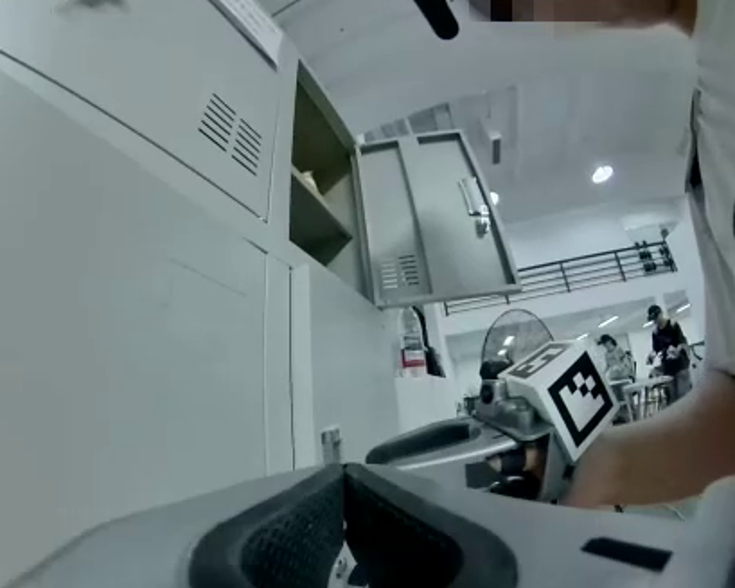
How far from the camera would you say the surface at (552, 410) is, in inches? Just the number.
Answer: 6.4
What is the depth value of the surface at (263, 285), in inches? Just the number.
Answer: 8.0
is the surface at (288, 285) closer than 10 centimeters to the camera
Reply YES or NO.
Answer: NO
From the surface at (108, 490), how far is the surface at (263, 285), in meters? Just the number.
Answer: 0.166
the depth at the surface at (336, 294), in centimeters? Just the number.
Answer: 32.3
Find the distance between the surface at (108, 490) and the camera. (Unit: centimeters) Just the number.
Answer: 6.5
